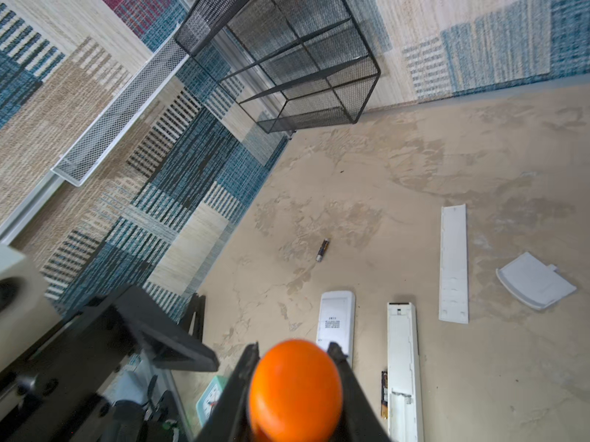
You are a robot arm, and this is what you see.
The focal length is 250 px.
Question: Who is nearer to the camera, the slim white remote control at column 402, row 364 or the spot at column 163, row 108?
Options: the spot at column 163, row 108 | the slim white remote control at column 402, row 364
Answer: the slim white remote control at column 402, row 364

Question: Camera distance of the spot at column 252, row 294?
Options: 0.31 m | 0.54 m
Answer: 0.54 m

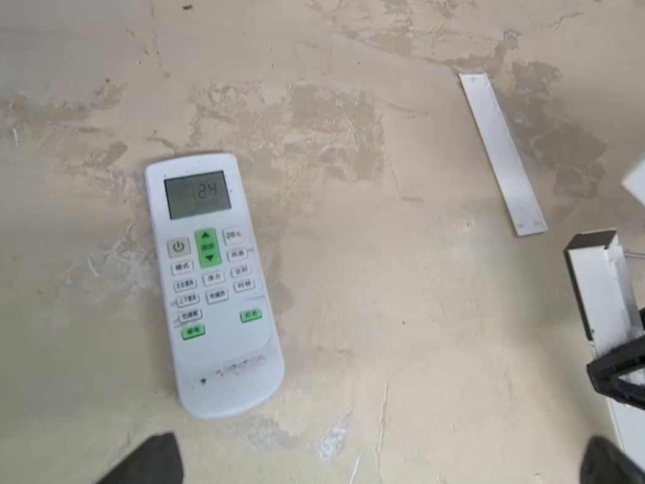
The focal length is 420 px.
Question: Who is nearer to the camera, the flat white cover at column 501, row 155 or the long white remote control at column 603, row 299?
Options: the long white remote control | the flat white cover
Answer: the long white remote control

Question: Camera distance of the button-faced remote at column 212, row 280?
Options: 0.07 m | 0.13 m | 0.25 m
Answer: 0.25 m

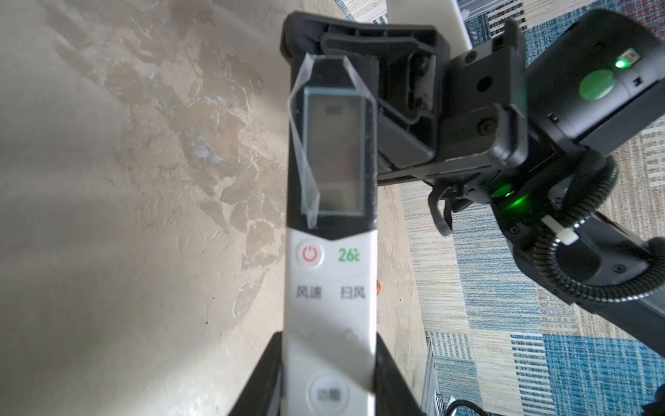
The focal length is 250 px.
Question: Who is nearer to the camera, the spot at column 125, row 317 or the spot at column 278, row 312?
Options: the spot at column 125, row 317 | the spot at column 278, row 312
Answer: the spot at column 125, row 317

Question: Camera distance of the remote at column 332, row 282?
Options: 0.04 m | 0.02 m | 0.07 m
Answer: 0.07 m

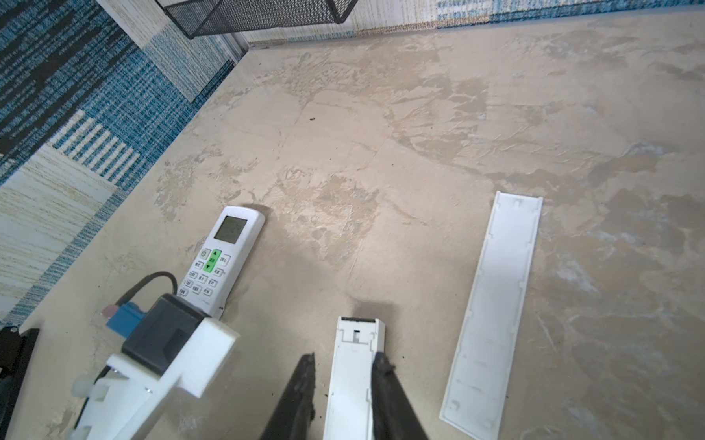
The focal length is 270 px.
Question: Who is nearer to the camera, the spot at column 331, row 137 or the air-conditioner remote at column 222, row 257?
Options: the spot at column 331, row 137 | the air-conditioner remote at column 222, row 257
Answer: the air-conditioner remote at column 222, row 257

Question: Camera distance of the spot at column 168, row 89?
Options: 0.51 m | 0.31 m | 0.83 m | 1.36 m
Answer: 0.51 m

